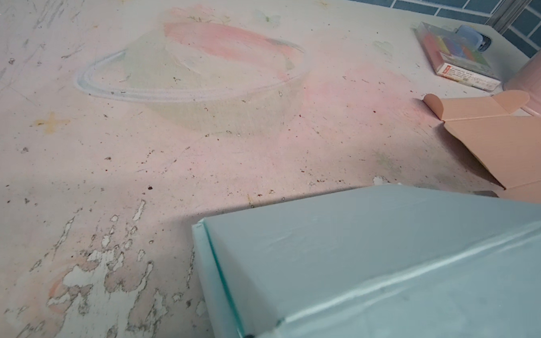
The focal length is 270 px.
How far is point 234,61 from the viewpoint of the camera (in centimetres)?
33.2

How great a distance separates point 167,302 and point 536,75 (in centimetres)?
57.5

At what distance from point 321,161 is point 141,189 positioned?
0.529ft

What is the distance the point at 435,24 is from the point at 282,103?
1.605 ft

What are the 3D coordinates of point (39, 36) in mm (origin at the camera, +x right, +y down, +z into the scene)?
(-236, -126, 273)

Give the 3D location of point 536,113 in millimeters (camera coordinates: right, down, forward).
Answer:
(405, -76, 445)

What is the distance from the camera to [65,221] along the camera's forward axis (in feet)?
0.553

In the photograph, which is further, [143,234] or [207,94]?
[207,94]

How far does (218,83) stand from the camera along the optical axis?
29.9 cm

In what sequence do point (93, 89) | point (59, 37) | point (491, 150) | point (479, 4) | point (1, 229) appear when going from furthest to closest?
point (479, 4), point (491, 150), point (59, 37), point (93, 89), point (1, 229)

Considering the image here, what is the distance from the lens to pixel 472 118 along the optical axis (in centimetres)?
39.2

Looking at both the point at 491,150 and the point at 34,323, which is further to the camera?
the point at 491,150

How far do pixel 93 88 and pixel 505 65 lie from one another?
2.269 ft

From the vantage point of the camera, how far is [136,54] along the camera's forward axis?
294 mm

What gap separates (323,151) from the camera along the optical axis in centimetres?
27.5

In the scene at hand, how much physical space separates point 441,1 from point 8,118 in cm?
80.9

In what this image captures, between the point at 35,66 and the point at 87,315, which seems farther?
the point at 35,66

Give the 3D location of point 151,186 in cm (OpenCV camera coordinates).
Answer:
(-9.2, 1.4, 20.0)

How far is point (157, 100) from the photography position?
0.259 metres

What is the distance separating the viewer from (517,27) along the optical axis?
0.710 metres

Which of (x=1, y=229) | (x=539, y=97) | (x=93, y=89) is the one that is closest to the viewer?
(x=1, y=229)

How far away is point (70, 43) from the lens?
27.8cm

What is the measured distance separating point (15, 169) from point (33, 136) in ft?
0.100
